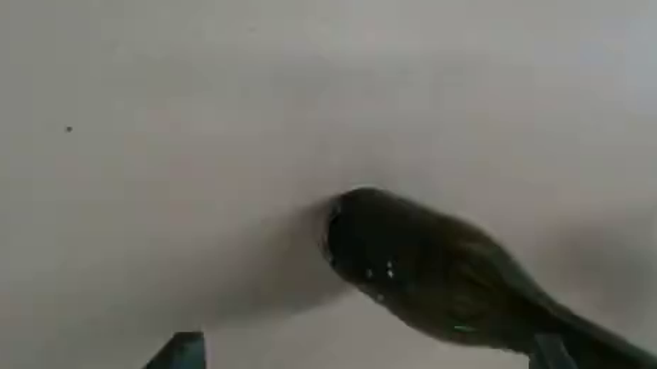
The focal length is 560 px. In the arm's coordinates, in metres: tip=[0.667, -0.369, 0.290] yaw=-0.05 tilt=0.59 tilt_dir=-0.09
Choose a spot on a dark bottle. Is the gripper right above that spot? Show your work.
Dark bottle: pixel (421, 261)
Where the gripper would land: (169, 183)
Error right in the picture ≈ 0.135 m
Error up in the picture ≈ -0.048 m
Picture right, in the arm's axes = (cos(yaw), sin(yaw)) = (cos(-0.05), sin(-0.05)) = (0.999, -0.050)
Picture up, in the arm's axes = (-sin(yaw), cos(yaw)) = (0.050, 0.999)
Move = error right · picture right + error up · picture up = 0.135 · (0.999, -0.050) + (-0.048) · (0.050, 0.999) = (0.132, -0.055) m
Target = tip + move = (0.667, -0.369) + (0.132, -0.055) = (0.799, -0.424) m
Length of the move = √(0.132² + (-0.055)²) = 0.143 m
Lined up (within 0.02 m)? 0.143 ≥ 0.02, so no
